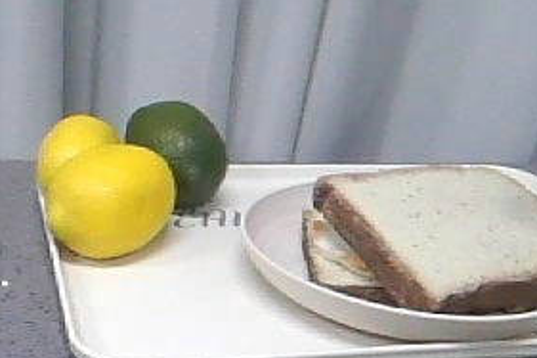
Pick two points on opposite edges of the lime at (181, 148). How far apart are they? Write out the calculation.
Actual size ≈ 7.2 cm
Endpoints: (149, 104), (214, 194)
Size in the image = √((214 - 149)² + (194 - 104)²) = 111 px
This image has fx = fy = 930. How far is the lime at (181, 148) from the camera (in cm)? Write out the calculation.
Distance = focal length × actual size / size in the image = 930 × 7.2 / 111 = 60.3 cm
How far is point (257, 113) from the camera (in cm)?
72.7
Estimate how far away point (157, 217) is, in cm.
53.5
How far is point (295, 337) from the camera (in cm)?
47.9
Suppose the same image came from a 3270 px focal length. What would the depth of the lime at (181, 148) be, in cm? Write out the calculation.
Distance = focal length × actual size / size in the image = 3270 × 7.2 / 111 = 212.1 cm
